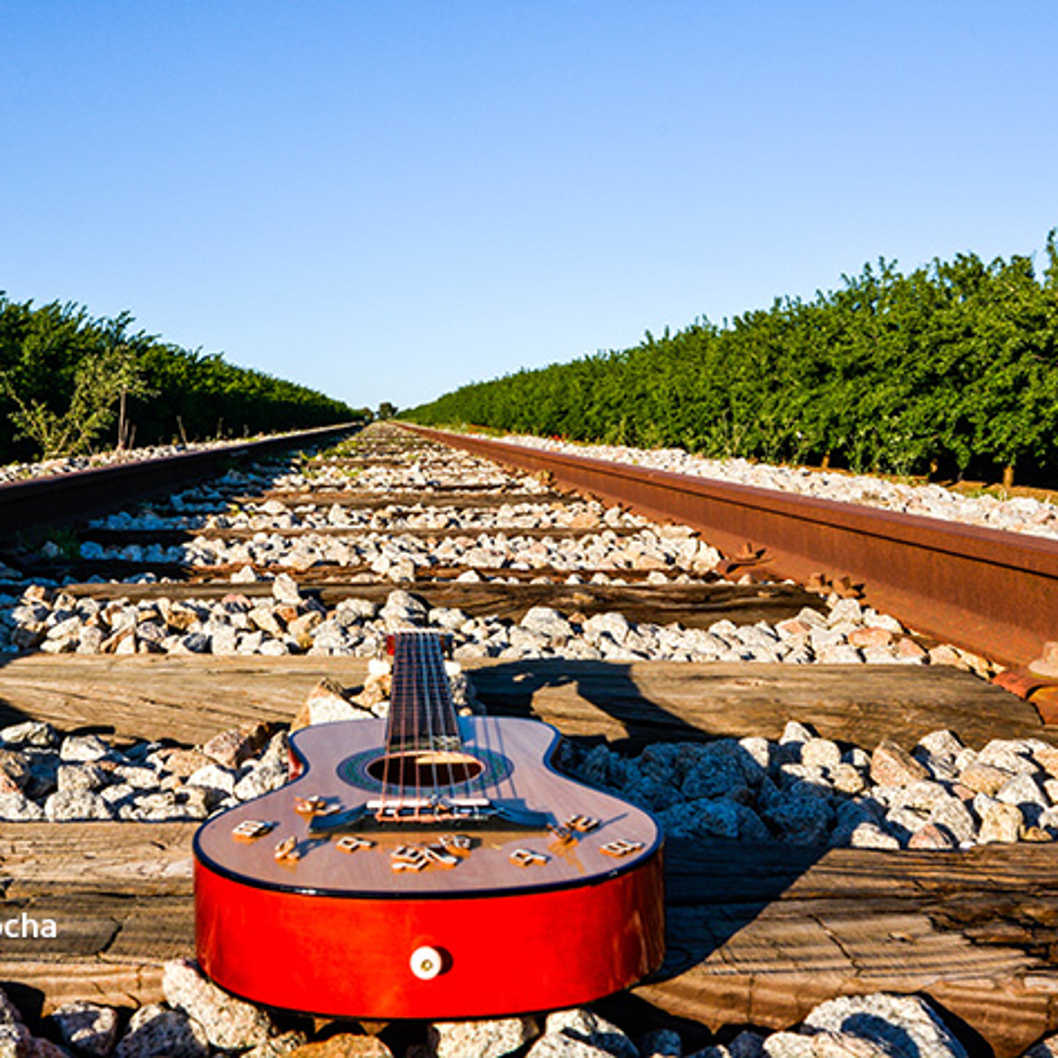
How wide must the gripper open to fit around the acoustic guitar? Report lengths in centimeters. Answer in JSON. -> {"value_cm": 25}
How far apart, point to point, are the guitar bridge at (432, 815) and the acoustic guitar at (428, 868)? Report lengths in centimeters. Answer in JSON. -> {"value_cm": 9}
What is the longest dimension of the guitar bridge? Report lengths in centimeters. Answer in JSON. -> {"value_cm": 14}
